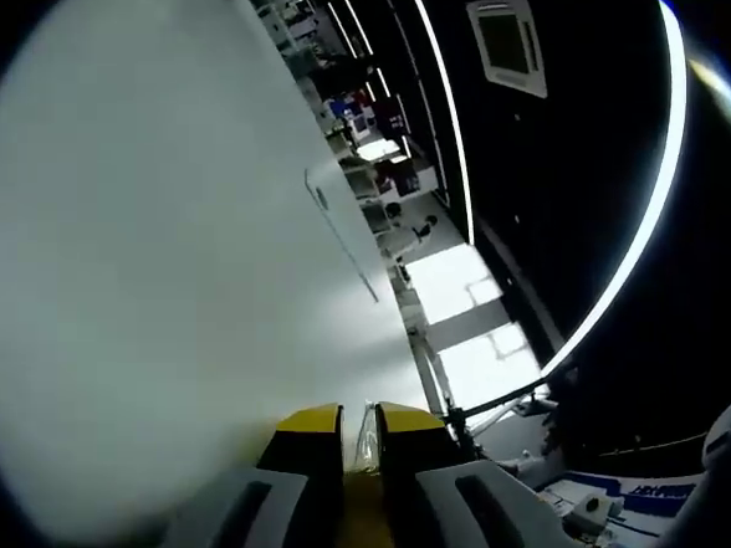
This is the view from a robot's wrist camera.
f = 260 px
Operator: How far off is the spot at pixel (266,424) from whoever took this picture in millimeters? No need to be exact.
Robot: 86
Operator: Tell me if the spot at pixel (187,167) is nearer to the camera than 37 millimetres. Return a boolean.
Robot: false
Operator: hey which is further back, the spot at pixel (456,131) or the spot at pixel (235,241)
Robot: spot at pixel (456,131)
Operator: Going by depth from the camera, is the spot at pixel (432,180) the nearer one relative to the spot at pixel (535,424)? Return a boolean.
Robot: false
Operator: Give me the range from the camera to the spot at pixel (261,261). (Unit: millimeters) No need to be exact.
Robot: 135
Operator: What's the 3D distance the spot at pixel (261,261) to the spot at pixel (266,424) in millimeters? No need to be exact.
Robot: 84
